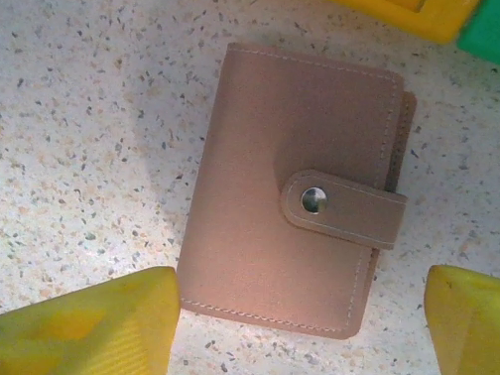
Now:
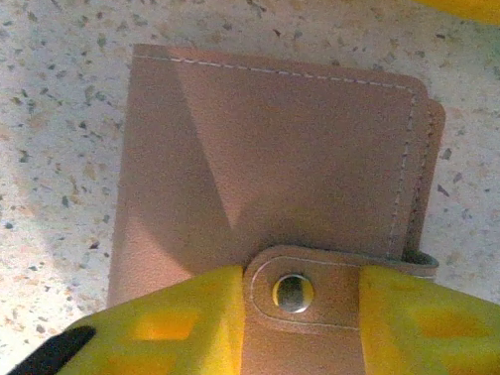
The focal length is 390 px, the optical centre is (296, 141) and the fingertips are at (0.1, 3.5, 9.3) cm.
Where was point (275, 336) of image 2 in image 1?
[300, 229]
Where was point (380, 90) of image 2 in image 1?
[374, 79]
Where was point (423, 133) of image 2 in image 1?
[401, 109]
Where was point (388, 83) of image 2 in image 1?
[380, 75]
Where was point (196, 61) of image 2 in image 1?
[266, 53]
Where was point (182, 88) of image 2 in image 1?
[257, 68]
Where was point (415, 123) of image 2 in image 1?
[395, 100]
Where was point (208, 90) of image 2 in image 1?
[273, 70]
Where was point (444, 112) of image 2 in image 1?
[416, 101]
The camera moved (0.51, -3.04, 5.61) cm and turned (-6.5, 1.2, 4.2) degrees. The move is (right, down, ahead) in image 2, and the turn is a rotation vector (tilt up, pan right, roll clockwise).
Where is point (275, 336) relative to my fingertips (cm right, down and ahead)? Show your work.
Match in image 1: (300, 229)
Lens distortion: small
With the camera's turn undone = (300, 229) rotated by (6.5, -1.2, -4.2) degrees = (297, 183)
Parallax in y = 183 - 336 = -153 px
Pixels from centre = 183 - 141 = 42 px
Depth = (focal length * move down - pixels from centre * move ahead) / parallax = (390 * (-3.04) - 42 * 5.61) / (-153) = (-1185.6 - 235.62) / (-153) = -1421.22 / (-153) = 9.3 cm
Right of the camera = (x - centre x) * depth / focal length = (275 - 296) * 9.3 / 390 = -0.5 cm
Down from the camera = (y - centre y) * depth / focal length = (336 - 141) * 9.3 / 390 = 4.7 cm
From the fingertips = (right, down, depth) - fingertips = (-0.5, 4.7, 9.3) - (0.1, 3.5, 9.3) = (-0.6, 1.2, 0.0) cm
Between the fingers? maybe
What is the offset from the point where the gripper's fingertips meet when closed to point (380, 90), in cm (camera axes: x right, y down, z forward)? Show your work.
Match in image 1: (374, 79)
Lens distortion: small
With the camera's turn undone = (374, 79) rotated by (6.5, -1.2, -4.2) degrees = (361, 28)
Parallax in y = 28 - 90 = -62 px
Pixels from centre = 28 - 141 = -113 px
Depth = (focal length * move down - pixels from centre * move ahead) / parallax = (390 * (-3.04) - (-113) * 5.61) / (-62) = (-1185.6 - (-633.93)) / (-62) = -551.67 / (-62) = 8.9 cm
Right of the camera = (x - centre x) * depth / focal length = (380 - 296) * 8.9 / 390 = 1.9 cm
Down from the camera = (y - centre y) * depth / focal length = (90 - 141) * 8.9 / 390 = -1.2 cm
From the fingertips = (right, down, depth) - fingertips = (1.9, -1.2, 8.9) - (0.1, 3.5, 9.3) = (1.8, -4.7, -0.4) cm
Between the fingers? no
